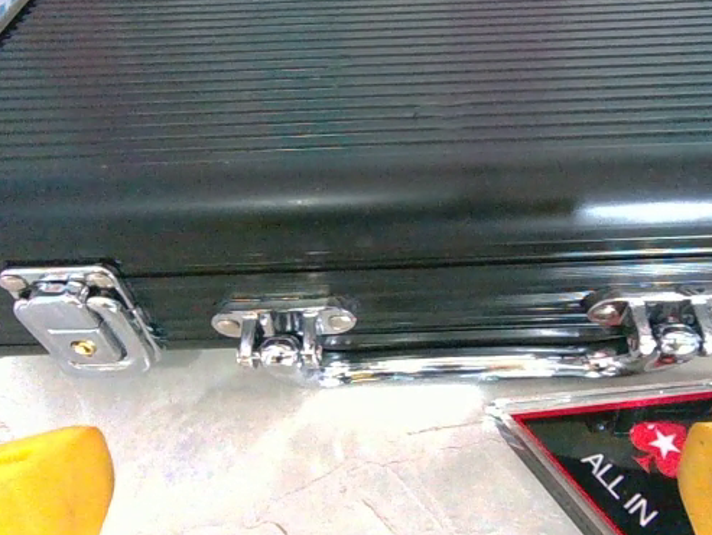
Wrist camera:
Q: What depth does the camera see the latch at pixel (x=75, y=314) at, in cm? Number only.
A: 13.8
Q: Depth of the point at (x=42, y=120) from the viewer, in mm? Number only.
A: 146
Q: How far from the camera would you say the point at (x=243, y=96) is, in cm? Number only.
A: 14.6
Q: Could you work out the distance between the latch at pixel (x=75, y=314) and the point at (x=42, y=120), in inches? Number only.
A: 2.0
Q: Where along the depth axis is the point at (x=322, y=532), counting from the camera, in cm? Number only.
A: 14.4
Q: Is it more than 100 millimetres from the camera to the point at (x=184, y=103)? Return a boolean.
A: True
